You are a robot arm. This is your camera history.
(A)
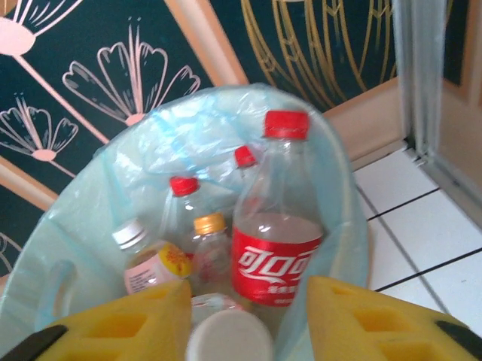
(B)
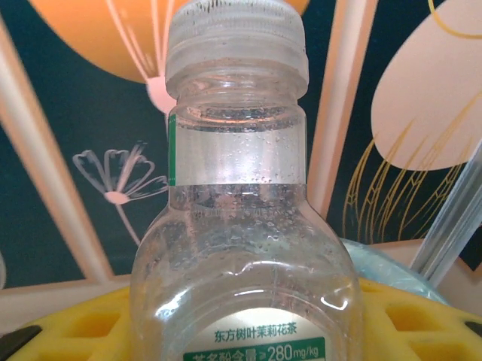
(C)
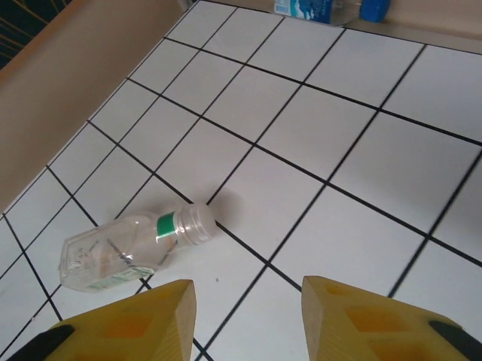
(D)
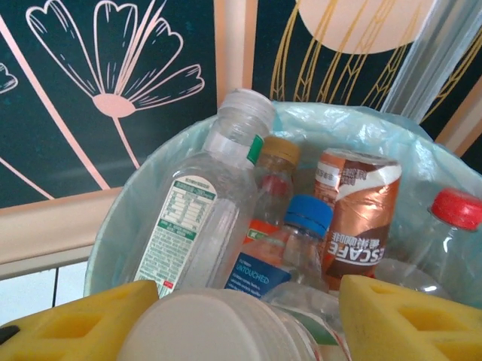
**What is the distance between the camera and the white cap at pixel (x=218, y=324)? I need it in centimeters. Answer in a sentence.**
Its depth is about 6.3cm.

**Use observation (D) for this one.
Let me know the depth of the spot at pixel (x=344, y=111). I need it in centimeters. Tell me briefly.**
Maybe 23.8cm.

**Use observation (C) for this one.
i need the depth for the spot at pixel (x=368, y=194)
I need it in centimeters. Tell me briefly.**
Approximately 28.2cm.

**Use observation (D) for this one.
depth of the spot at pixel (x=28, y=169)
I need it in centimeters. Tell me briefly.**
Somewhere near 35.8cm.

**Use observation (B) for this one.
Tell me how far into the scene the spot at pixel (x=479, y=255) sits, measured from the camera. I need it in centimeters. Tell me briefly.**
Roughly 48.5cm.

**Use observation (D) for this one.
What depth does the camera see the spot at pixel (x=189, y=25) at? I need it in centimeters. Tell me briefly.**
Depth: 28.3cm.

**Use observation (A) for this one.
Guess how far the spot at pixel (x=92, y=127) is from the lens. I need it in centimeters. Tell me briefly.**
About 41.1cm from the camera.

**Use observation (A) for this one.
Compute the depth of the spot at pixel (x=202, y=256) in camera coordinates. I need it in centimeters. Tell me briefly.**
Estimated at 29.7cm.

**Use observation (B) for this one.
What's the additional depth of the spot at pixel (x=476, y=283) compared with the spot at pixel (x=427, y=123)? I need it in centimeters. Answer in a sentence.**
I'd say 10.1cm.

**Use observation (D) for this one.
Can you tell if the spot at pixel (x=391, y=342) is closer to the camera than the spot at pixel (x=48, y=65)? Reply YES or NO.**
YES

